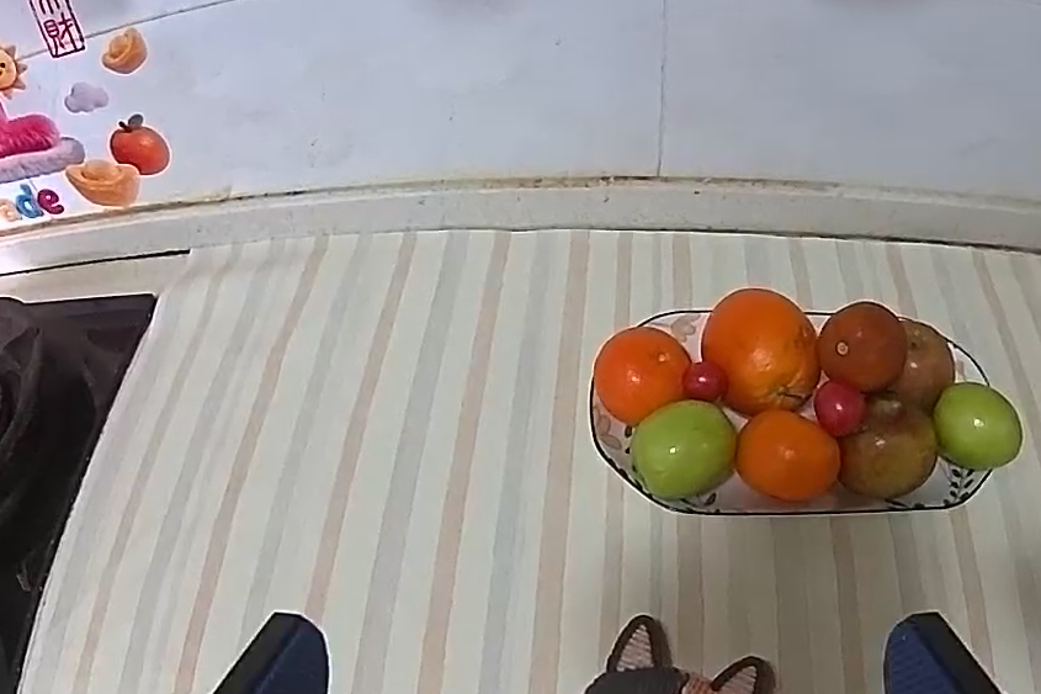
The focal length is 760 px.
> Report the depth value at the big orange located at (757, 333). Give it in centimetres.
44.3 centimetres.
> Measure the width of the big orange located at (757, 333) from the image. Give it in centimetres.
7.0 centimetres.
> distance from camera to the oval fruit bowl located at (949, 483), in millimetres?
448 millimetres.
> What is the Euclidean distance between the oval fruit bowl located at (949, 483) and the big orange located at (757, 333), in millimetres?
160 millimetres.
